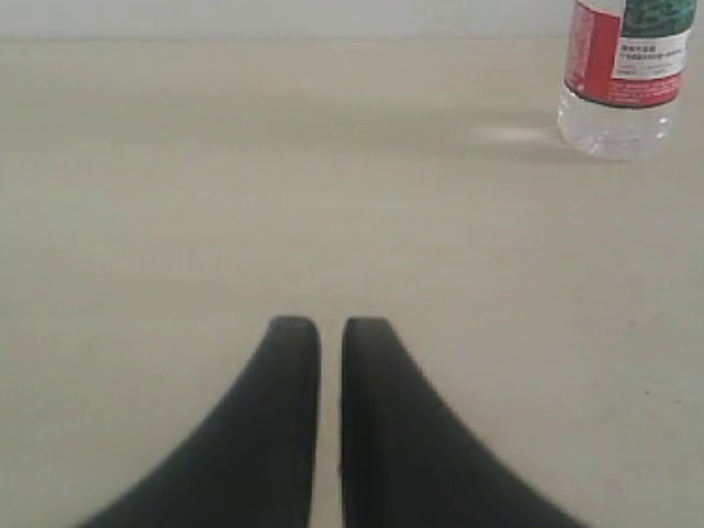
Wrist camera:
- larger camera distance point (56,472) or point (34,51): point (34,51)
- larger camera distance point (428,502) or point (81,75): point (81,75)
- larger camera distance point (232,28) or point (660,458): point (232,28)
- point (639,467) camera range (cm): 35.2
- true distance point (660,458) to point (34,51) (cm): 51.2
